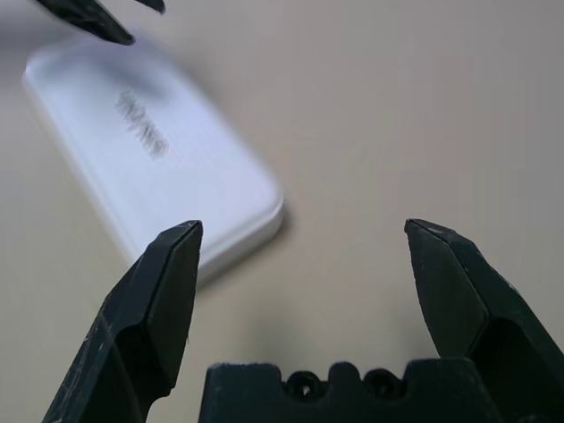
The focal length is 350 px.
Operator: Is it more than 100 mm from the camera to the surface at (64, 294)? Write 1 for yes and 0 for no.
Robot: 1
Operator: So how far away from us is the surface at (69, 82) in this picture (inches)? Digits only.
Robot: 9.8
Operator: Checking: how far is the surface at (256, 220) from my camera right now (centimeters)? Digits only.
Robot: 20.6
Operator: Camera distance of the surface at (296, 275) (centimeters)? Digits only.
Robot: 20.3
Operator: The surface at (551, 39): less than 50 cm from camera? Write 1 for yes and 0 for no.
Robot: 1
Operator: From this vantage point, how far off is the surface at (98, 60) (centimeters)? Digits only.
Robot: 26.2
